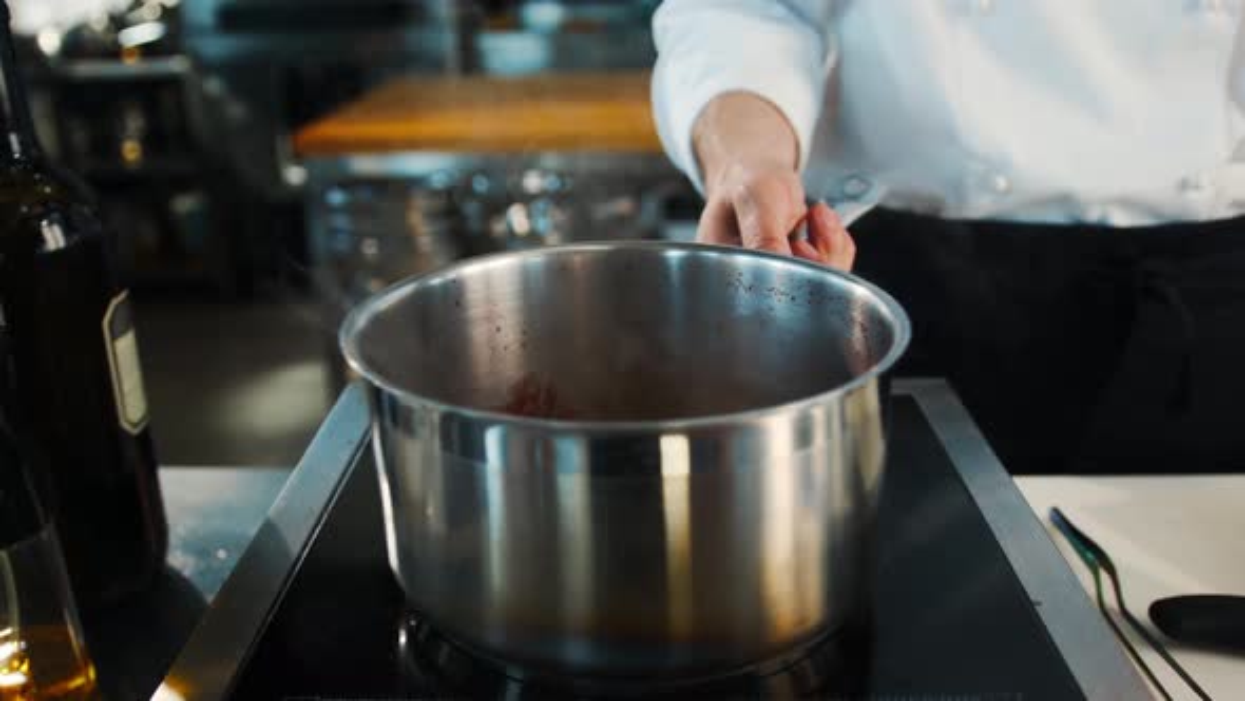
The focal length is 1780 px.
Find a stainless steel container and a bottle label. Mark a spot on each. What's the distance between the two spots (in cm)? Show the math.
Stainless steel container: pixel (638, 459), depth ≈ 63.3 cm
Bottle label: pixel (125, 366), depth ≈ 83.0 cm
Gap in the image plane ≈ 23.9 cm
Depth gap = 83.0 − 63.3 = 19.7 cm
Straight-line distance = √(gap in the image plane² + depth gap²) = √(23.9² + 19.7²) = 31.0 cm
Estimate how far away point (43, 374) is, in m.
0.81
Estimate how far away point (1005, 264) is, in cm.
112.6
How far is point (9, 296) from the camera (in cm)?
79.3
